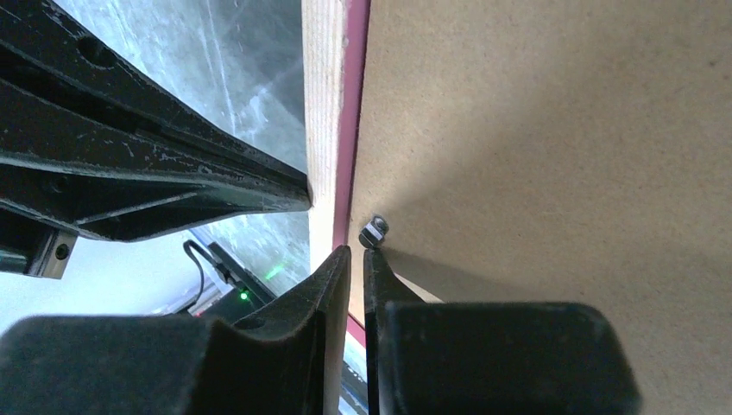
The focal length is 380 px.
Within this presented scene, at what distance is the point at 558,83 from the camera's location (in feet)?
0.217

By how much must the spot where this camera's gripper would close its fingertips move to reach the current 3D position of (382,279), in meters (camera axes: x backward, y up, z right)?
(0.046, -0.002, 0.008)

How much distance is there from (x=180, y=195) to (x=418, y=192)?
0.084 m

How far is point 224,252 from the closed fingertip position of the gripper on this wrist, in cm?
37.7

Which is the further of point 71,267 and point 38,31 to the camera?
point 71,267

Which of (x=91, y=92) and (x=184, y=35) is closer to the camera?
(x=91, y=92)

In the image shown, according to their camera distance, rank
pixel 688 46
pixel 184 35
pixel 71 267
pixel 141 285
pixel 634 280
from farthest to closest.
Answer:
pixel 141 285, pixel 71 267, pixel 184 35, pixel 634 280, pixel 688 46

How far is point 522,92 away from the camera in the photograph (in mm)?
72

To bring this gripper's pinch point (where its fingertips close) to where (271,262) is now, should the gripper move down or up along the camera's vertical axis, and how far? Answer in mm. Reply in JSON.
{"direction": "down", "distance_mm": 33}

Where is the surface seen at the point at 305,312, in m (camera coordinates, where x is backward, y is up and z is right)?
(-0.080, -0.023, -0.014)

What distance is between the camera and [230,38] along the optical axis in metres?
0.164

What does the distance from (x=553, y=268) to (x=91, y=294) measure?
2.404 feet

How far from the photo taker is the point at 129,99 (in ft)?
0.354

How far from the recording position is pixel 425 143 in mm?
99

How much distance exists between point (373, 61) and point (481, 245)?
0.057 m

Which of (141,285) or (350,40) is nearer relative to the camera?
(350,40)

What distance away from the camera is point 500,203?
0.301 ft

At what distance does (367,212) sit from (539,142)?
0.074m

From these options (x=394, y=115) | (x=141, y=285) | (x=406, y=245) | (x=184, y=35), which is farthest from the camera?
(x=141, y=285)

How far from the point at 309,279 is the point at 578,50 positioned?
0.082 metres

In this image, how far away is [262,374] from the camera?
4.5cm

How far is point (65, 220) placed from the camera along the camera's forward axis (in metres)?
0.126

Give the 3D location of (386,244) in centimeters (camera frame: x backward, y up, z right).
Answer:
(-14.1, -1.4, 0.5)

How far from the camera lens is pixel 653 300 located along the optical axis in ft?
0.252

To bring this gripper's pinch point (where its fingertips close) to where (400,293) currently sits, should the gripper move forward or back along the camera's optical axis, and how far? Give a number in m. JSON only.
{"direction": "back", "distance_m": 0.057}

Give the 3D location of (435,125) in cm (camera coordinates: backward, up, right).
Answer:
(-9.3, 2.0, 1.6)
